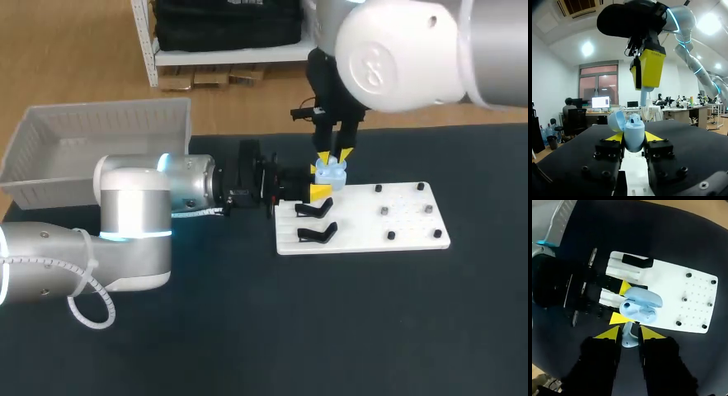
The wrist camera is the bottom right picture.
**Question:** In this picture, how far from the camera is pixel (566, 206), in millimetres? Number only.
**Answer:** 240

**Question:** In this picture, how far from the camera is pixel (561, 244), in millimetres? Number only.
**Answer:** 289

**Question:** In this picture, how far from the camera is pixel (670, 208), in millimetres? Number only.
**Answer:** 267

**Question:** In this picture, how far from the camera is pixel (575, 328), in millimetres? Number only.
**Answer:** 299

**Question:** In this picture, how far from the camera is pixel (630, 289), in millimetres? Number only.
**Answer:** 142

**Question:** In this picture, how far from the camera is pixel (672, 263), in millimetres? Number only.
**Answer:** 276

